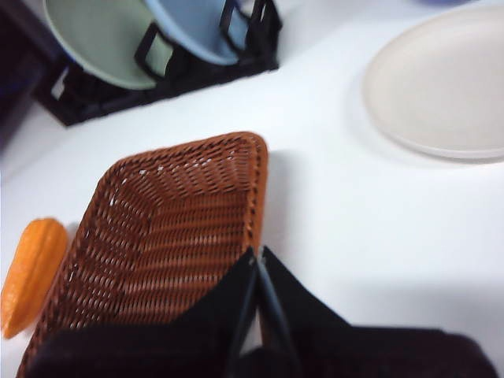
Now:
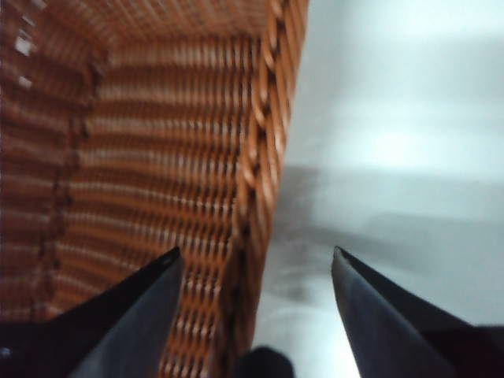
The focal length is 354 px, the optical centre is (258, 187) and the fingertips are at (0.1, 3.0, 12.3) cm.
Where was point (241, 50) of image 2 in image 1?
[237, 196]
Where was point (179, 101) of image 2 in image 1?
[202, 225]
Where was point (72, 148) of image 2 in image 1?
[131, 261]
